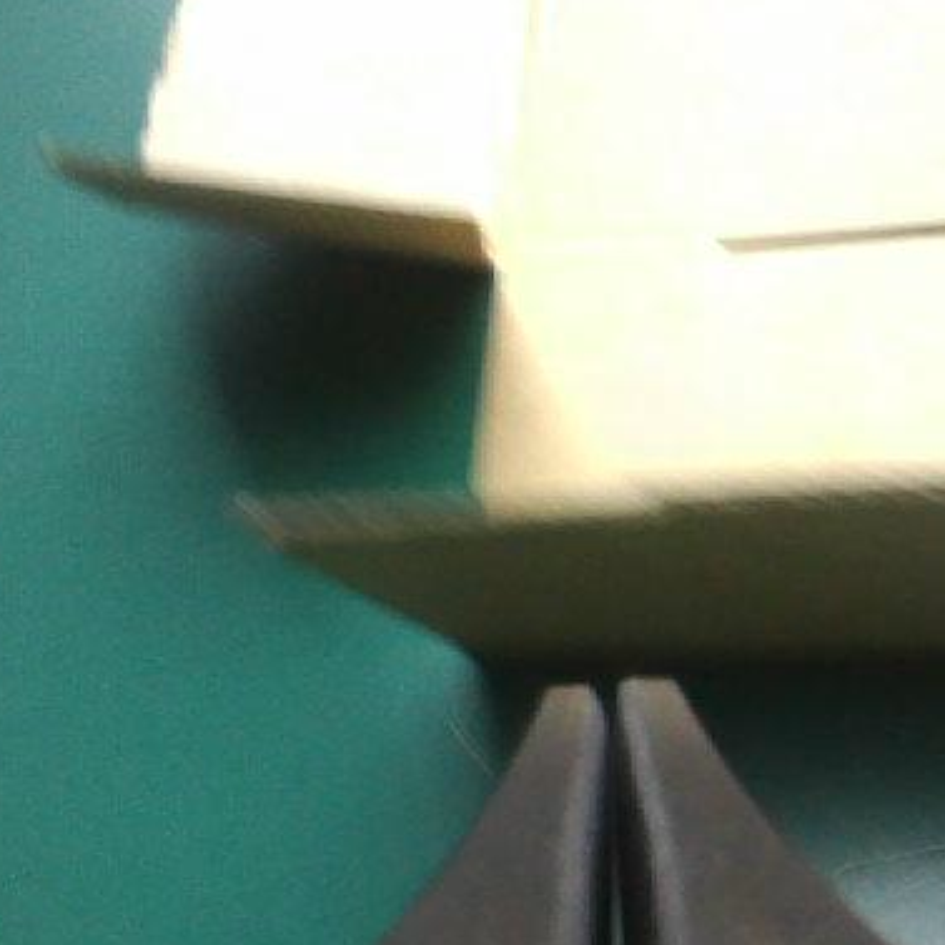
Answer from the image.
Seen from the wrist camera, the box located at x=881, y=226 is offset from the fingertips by 71 mm right.
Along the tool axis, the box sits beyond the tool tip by 203 mm.
